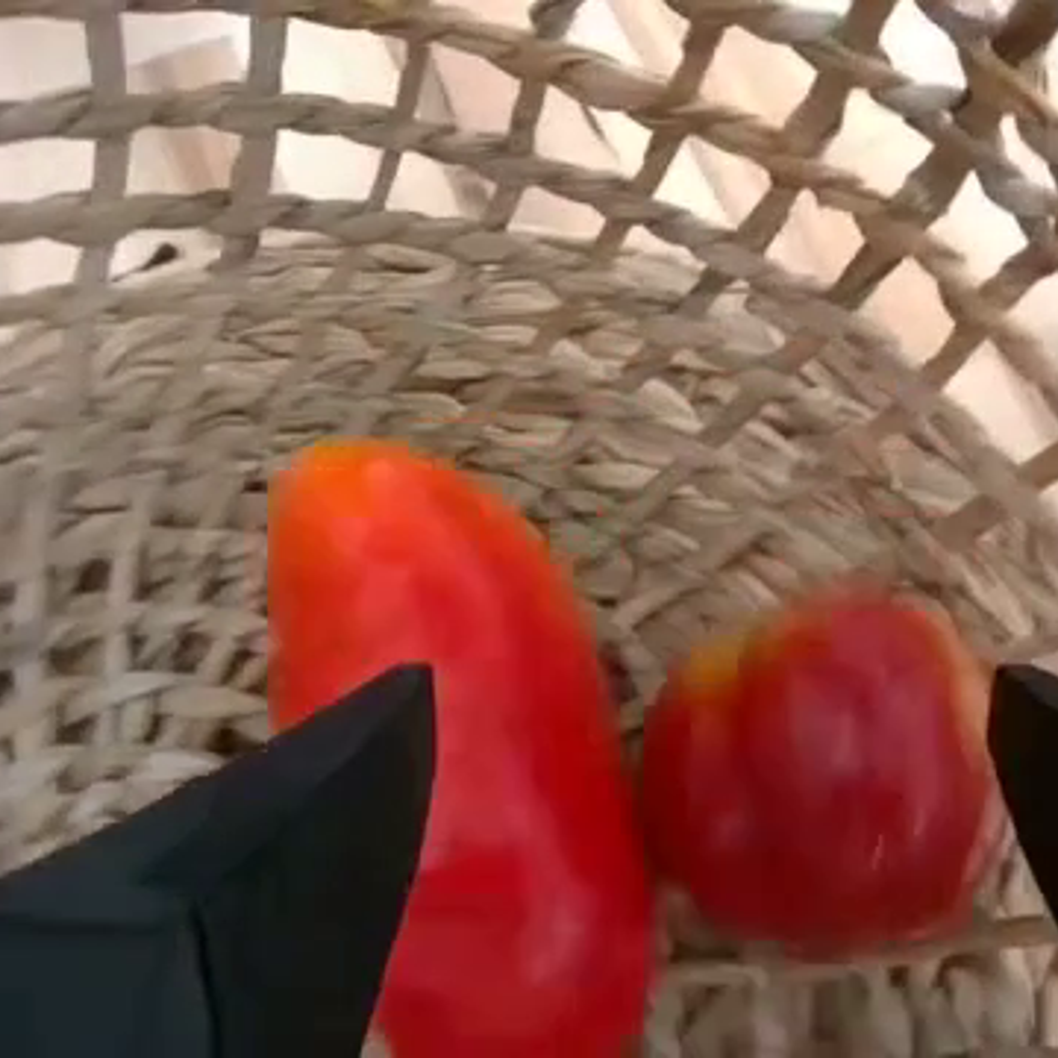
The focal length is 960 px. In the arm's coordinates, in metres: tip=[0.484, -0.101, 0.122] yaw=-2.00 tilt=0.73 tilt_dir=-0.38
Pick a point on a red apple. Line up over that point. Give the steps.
Red apple: pixel (818, 771)
Spot straight below the gripper: (710, 759)
Gap right in the picture ≈ 0.016 m
Gap up in the picture ≈ -0.003 m
Picture right, in the arm's axes = (cos(yaw), sin(yaw)) = (cos(-2.00), sin(-2.00)) = (-0.416, -0.909)
Picture up, in the arm's axes = (-sin(yaw), cos(yaw)) = (0.909, -0.416)
Move = gap right * picture right + gap up * picture up = 0.016 * (-0.416, -0.909) + (-0.003) * (0.909, -0.416) = (-0.009, -0.013) m
Target = tip + move = (0.484, -0.101) + (-0.009, -0.013) = (0.475, -0.114) m
Length of the move = sqrt((-0.009)^2 + (-0.013)^2) = 0.016 m
Already lined up (within 0.02 m)? 0.016 < 0.02, so yes
